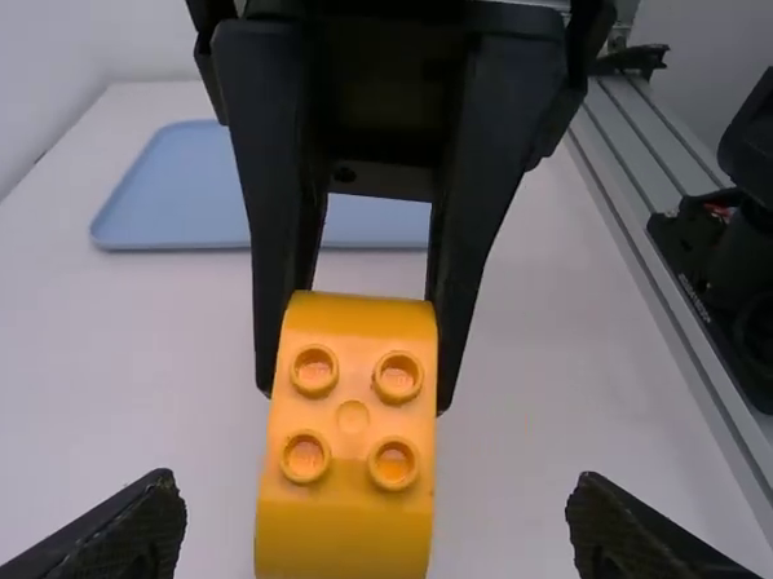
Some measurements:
> fingers -> the yellow block at 347,490: lateral, vertical, depth?
left 0.5 cm, then up 0.6 cm, then back 0.4 cm
